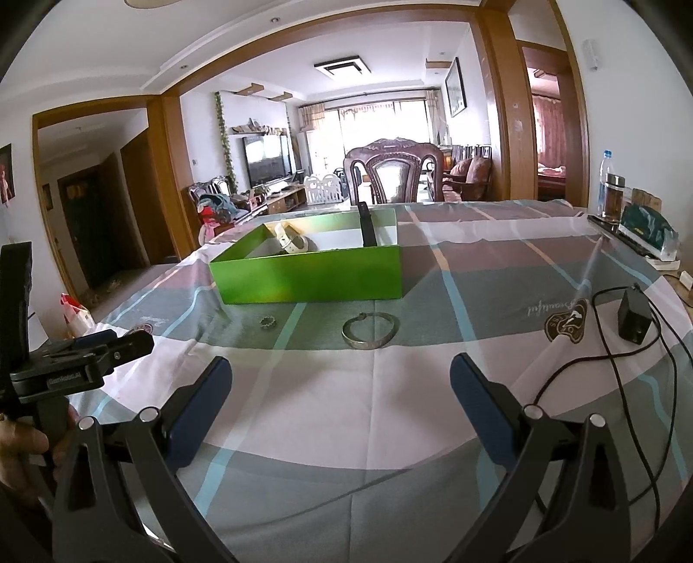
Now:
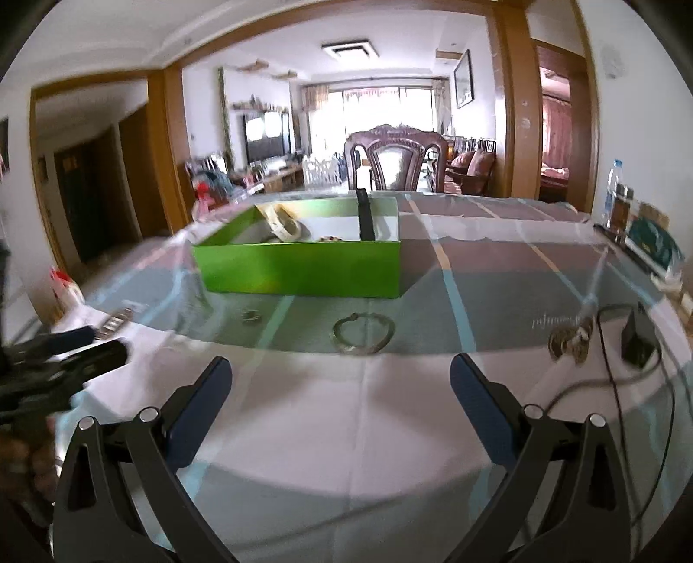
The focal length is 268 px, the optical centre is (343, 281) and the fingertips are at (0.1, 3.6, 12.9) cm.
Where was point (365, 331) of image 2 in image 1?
[372, 328]
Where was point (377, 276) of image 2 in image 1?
[381, 280]
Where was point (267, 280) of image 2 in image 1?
[280, 290]
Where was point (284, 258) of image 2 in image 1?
[296, 268]
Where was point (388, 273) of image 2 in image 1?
[391, 277]
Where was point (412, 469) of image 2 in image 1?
[421, 443]
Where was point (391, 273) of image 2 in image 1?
[394, 276]
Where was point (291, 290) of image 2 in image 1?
[303, 298]
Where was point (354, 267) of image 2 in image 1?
[359, 273]
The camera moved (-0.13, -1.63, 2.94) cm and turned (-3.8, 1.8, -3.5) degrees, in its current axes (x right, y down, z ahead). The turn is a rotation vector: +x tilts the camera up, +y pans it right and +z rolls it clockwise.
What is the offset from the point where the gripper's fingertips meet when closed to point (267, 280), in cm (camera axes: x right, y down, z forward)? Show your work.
Same point in image 1: (280, 290)
Lens distortion: small
Without the rotation = (280, 290) rotated by (3.8, -1.8, 3.5) degrees = (271, 268)
Disparity in y = 268 - 280 = -12 px
Pixels from centre = 268 - 281 = -13 px
Depth = (focal length * move down - pixels from centre * move ahead) / disparity = (268 * (-1.63) - (-13) * 2.94) / (-12) = (-436.84 - (-38.22)) / (-12) = -398.62 / (-12) = 33.2 cm
Right of the camera ≈ -9.7 cm
Down from the camera ≈ -0.2 cm
From the fingertips = (right, down, depth) - fingertips = (-9.7, -0.2, 33.2) - (0.1, 3.6, 12.9) = (-9.8, -3.8, 20.3) cm
Between the fingers? no
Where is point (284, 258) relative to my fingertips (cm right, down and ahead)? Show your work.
Same point in image 1: (296, 268)
Lens distortion: small
Without the rotation = (296, 268) rotated by (3.8, -1.8, 3.5) degrees = (288, 247)
Disparity in y = 247 - 258 = -11 px
Pixels from centre = 247 - 281 = -34 px
Depth = (focal length * move down - pixels from centre * move ahead) / disparity = (268 * (-1.63) - (-34) * 2.94) / (-11) = (-436.84 - (-99.96)) / (-11) = -336.88 / (-11) = 30.6 cm
Right of the camera = (x - centre x) * depth / focal length = (284 - 343) * 30.6 / 268 = -6.7 cm
Down from the camera = (y - centre y) * depth / focal length = (258 - 281) * 30.6 / 268 = -2.6 cm
From the fingertips = (right, down, depth) - fingertips = (-6.7, -2.6, 30.6) - (0.1, 3.6, 12.9) = (-6.8, -6.2, 17.7) cm
Between the fingers? no
